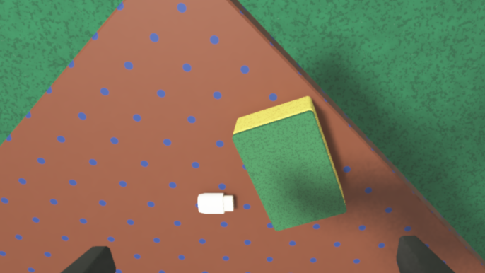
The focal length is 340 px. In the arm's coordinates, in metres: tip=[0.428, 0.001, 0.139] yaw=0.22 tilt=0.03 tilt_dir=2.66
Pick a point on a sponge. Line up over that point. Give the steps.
Sponge: pixel (290, 164)
Going straight down, the gripper lands at: (273, 75)
Gap right in the image ≈ 0.013 m
Gap up in the image ≈ -0.070 m
Image right, in the arm's axes = (cos(yaw), sin(yaw)) = (cos(0.22), sin(0.22)) = (0.976, 0.218)
Image up, in the arm's axes = (-sin(yaw), cos(yaw)) = (-0.218, 0.976)
Move = gap right · image right + gap up · image up = 0.013 · (0.976, 0.218) + (-0.070) · (-0.218, 0.976) = (0.028, -0.065) m
Target = tip + move = (0.428, 0.001) + (0.028, -0.065) = (0.456, -0.064) m
Distance to move = √(0.028² + (-0.065)²) = 0.071 m
Lined up to begin with (within 0.02 m)? 0.071 ≥ 0.02, so no
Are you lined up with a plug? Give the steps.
Plug: pixel (215, 203)
Going straight down, the gripper lands at: (273, 75)
Gap right in the image ≈ -0.063 m
Gap up in the image ≈ -0.131 m
Image right, in the arm's axes = (cos(yaw), sin(yaw)) = (cos(0.22), sin(0.22)) = (0.976, 0.218)
Image up, in the arm's axes = (-sin(yaw), cos(yaw)) = (-0.218, 0.976)
Move = gap right · image right + gap up · image up = -0.063 · (0.976, 0.218) + (-0.131) · (-0.218, 0.976) = (-0.033, -0.142) m
Target = tip + move = (0.428, 0.001) + (-0.033, -0.142) = (0.395, -0.141) m
Distance to move = √((-0.033)² + (-0.142)²) = 0.146 m
Lined up (within 0.02 m)? 0.146 ≥ 0.02, so no
